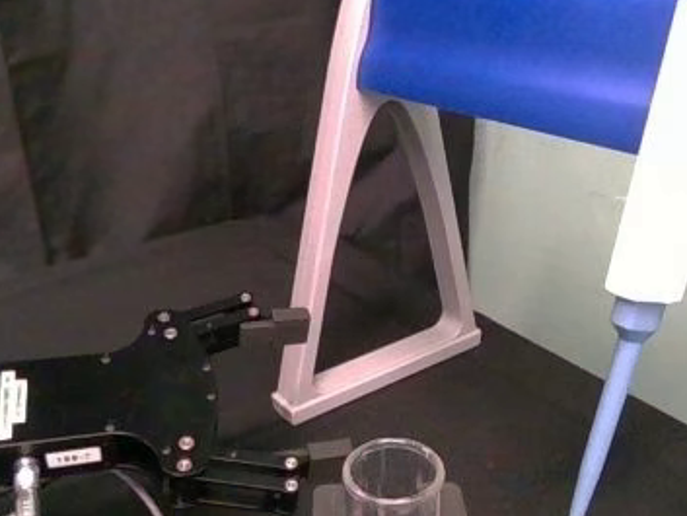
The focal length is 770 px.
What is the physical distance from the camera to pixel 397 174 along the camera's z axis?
92.3 centimetres

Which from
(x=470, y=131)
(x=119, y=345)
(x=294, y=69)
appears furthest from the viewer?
(x=470, y=131)

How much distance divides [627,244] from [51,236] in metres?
0.602

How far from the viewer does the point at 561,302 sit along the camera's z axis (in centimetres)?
98.5

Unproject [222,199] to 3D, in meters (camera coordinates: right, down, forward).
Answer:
(-0.128, -0.062, 0.814)

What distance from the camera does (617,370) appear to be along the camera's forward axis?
294 millimetres

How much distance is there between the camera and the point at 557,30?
0.332 metres

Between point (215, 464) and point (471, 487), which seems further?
point (471, 487)

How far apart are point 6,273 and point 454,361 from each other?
0.439 metres

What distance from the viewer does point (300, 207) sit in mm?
864

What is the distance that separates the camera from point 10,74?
0.662 metres

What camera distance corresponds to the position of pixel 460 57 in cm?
38.0

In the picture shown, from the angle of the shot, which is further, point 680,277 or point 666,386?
point 666,386

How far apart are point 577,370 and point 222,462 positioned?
1.063 feet

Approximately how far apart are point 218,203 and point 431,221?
0.342 m

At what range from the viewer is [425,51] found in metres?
0.398

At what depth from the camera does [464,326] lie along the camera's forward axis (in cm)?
57.8

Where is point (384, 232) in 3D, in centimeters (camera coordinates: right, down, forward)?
(5.0, -3.1, 94.2)

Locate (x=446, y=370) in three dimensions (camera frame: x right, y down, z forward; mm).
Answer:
(74, 82, 555)

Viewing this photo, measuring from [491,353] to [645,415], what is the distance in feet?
0.384

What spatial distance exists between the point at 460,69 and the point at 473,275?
743mm

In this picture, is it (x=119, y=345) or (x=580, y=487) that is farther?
(x=119, y=345)

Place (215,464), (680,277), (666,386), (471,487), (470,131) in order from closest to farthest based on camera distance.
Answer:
(680,277)
(215,464)
(471,487)
(666,386)
(470,131)
